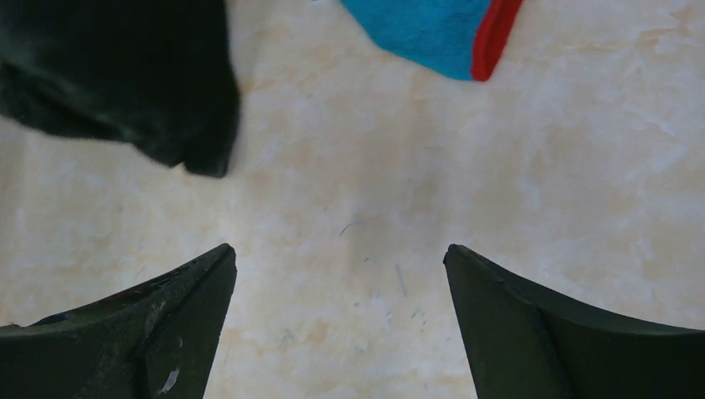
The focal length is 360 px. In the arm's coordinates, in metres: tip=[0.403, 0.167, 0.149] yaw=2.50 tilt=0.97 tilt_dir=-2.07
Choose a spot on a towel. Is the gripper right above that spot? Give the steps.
Towel: at (446, 33)
Where the gripper would land: (378, 243)
Offset right in the image ≈ 0.051 m
Offset up in the image ≈ 0.148 m
Image right, in the arm's axes = (cos(yaw), sin(yaw)) = (cos(2.50), sin(2.50)) = (-0.801, 0.598)
Image up, in the arm's axes = (-sin(yaw), cos(yaw)) = (-0.598, -0.801)
Move = offset right × image right + offset up × image up = 0.051 × (-0.801, 0.598) + 0.148 × (-0.598, -0.801) = (-0.129, -0.088) m
Goal = tip + move = (0.403, 0.167) + (-0.129, -0.088) = (0.274, 0.079) m
Length of the move = √((-0.129)² + (-0.088)²) = 0.156 m
Lined up (within 0.02 m)? 0.156 ≥ 0.02, so no
